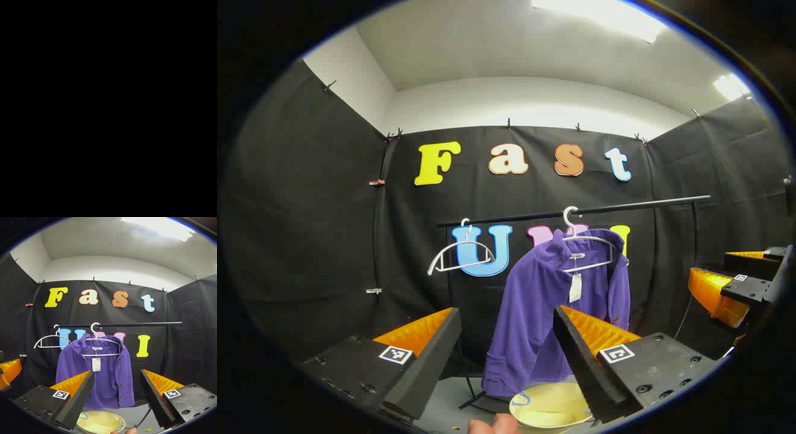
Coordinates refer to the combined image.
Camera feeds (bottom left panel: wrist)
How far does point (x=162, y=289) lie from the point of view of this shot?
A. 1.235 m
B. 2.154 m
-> A. 1.235 m
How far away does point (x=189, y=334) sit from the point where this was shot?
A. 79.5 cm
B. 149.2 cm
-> A. 79.5 cm
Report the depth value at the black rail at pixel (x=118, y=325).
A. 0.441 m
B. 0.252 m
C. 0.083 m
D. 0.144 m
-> A. 0.441 m
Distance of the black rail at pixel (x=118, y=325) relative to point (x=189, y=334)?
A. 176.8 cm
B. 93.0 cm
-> B. 93.0 cm
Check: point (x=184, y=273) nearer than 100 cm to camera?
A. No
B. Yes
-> A. No
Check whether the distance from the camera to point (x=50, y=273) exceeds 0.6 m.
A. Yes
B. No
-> A. Yes
